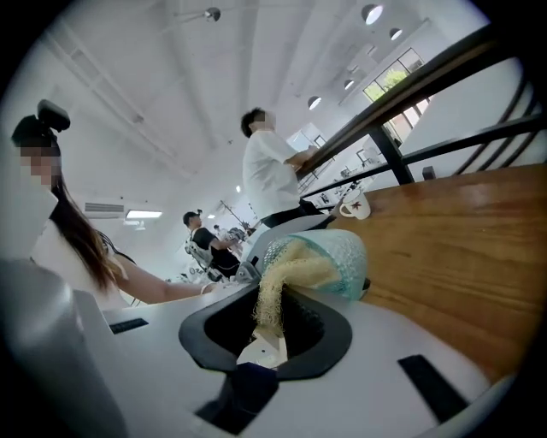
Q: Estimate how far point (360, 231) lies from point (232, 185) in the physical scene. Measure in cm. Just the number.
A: 388.2
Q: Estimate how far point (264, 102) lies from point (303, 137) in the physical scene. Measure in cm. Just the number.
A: 172.9
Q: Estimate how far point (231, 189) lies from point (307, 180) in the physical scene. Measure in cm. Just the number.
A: 237.8
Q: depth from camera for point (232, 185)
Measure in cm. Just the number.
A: 381.4
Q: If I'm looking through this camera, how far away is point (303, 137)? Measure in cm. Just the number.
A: 395.7
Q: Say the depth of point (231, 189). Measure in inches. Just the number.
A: 151.5
